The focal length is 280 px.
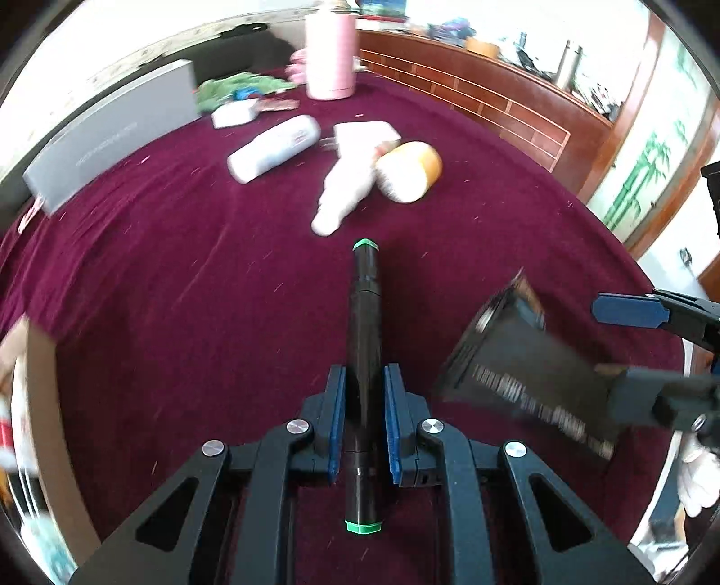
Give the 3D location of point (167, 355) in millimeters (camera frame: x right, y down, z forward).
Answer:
(-106, 28, 121)

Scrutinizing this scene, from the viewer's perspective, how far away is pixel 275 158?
19.5 cm

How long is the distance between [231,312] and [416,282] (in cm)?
10.4

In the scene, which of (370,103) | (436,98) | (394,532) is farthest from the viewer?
(436,98)

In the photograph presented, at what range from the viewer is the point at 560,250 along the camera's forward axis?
18.3 cm

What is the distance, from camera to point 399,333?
13.9 centimetres

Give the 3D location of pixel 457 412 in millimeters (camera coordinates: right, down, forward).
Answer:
(46, 52, 119)

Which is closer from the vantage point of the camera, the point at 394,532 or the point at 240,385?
the point at 394,532

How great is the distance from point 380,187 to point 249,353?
0.148 meters

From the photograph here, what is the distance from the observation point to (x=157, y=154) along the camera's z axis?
23.1 cm

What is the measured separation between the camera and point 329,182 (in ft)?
0.576

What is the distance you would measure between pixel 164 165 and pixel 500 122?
863 millimetres

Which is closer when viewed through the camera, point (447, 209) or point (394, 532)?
point (394, 532)

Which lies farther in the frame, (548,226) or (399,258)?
(548,226)

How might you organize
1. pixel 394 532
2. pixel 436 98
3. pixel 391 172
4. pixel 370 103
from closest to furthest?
pixel 394 532, pixel 391 172, pixel 370 103, pixel 436 98

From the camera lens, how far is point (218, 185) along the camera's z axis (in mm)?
195

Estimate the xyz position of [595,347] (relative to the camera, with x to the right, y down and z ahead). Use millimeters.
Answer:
(164, 30, 140)

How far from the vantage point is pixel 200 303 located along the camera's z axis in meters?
0.139

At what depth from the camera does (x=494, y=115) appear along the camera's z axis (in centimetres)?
62.6

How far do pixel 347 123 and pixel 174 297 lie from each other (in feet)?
0.683

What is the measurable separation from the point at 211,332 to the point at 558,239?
268 millimetres

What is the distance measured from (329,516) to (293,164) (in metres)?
0.247

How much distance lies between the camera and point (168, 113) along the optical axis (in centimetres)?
23.6
